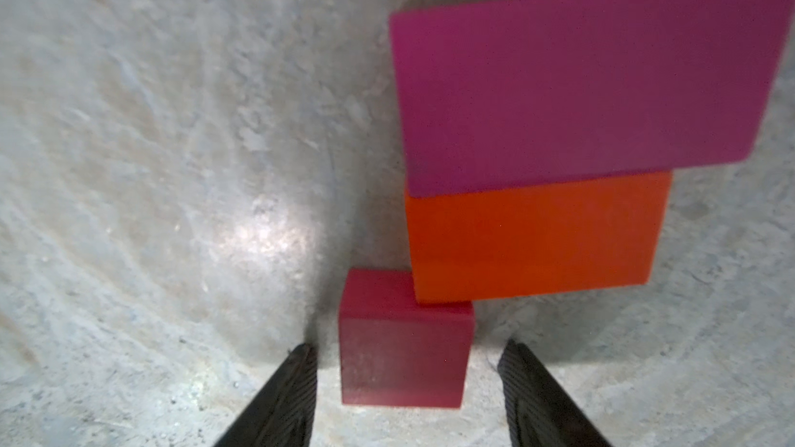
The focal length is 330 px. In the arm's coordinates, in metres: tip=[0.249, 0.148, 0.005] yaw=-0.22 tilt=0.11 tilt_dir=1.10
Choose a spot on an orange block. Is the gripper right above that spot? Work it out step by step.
Orange block: at (562, 237)
Spot straight below the gripper: (407, 365)
Offset right in the picture ≈ 0.031 m
Offset up in the picture ≈ 0.051 m
Picture right, in the arm's axes = (cos(yaw), sin(yaw)) = (cos(-0.22), sin(-0.22)) = (0.976, -0.218)
Picture up, in the arm's axes = (-sin(yaw), cos(yaw)) = (0.218, 0.976)
Move = offset right × picture right + offset up × picture up = 0.031 × (0.976, -0.218) + 0.051 × (0.218, 0.976) = (0.041, 0.043) m
Goal = tip + move = (0.249, 0.148) + (0.041, 0.043) = (0.290, 0.191) m
Length of the move = √(0.041² + 0.043²) = 0.059 m
Lined up (within 0.02 m)? 0.059 ≥ 0.02, so no
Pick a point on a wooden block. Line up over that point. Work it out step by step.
Wooden block: at (405, 343)
Spot straight below the gripper: (407, 365)
Offset right in the picture ≈ -0.002 m
Offset up in the picture ≈ 0.025 m
Picture right, in the arm's axes = (cos(yaw), sin(yaw)) = (cos(-0.22), sin(-0.22)) = (0.976, -0.218)
Picture up, in the arm's axes = (-sin(yaw), cos(yaw)) = (0.218, 0.976)
Move = offset right × picture right + offset up × picture up = -0.002 × (0.976, -0.218) + 0.025 × (0.218, 0.976) = (0.003, 0.025) m
Goal = tip + move = (0.249, 0.148) + (0.003, 0.025) = (0.252, 0.173) m
Length of the move = √(0.003² + 0.025²) = 0.025 m
Already lined up (within 0.02 m)? 0.025 ≥ 0.02, so no
